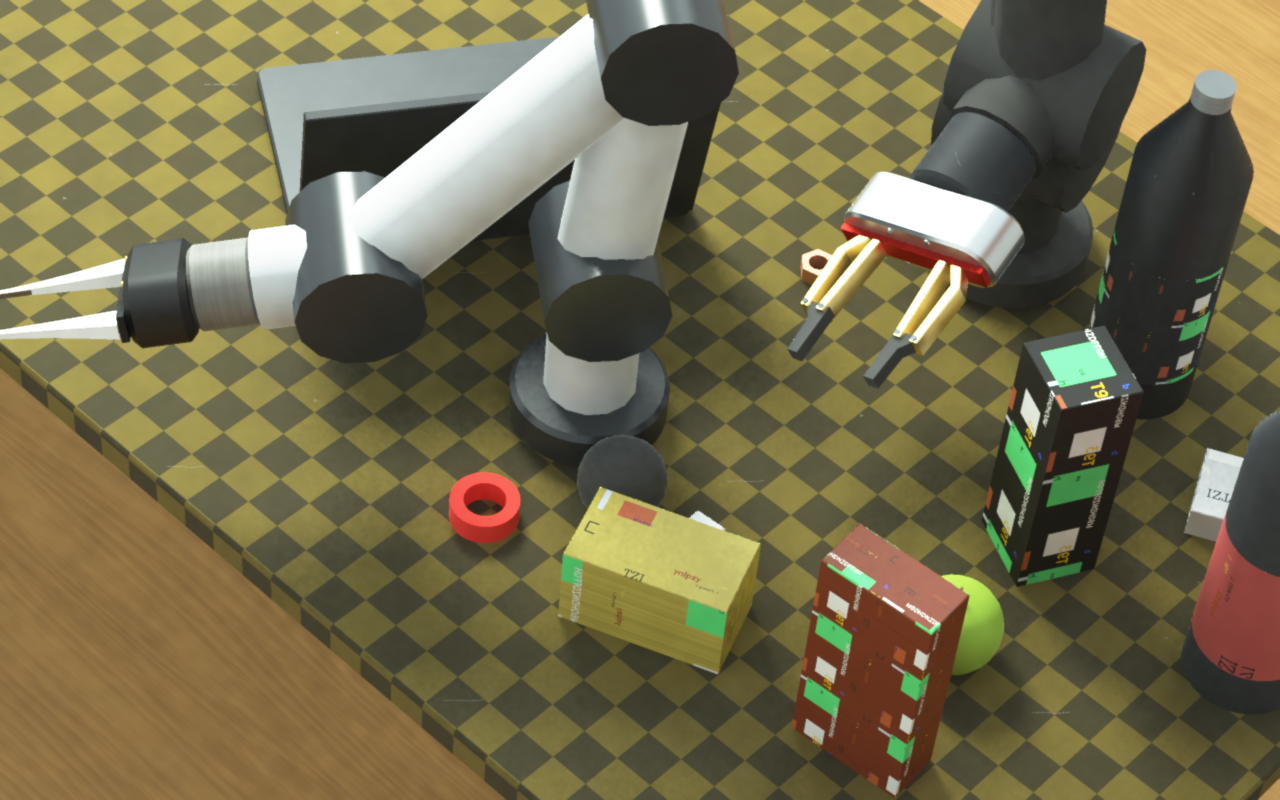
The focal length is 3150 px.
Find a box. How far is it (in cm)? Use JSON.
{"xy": [658, 579], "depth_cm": 220.7}
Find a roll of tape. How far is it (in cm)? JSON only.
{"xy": [487, 491], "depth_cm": 233.2}
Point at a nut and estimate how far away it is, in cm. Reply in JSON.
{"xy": [811, 262], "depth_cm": 251.8}
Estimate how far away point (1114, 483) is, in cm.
225.9
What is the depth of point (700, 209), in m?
2.559
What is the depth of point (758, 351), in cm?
245.8
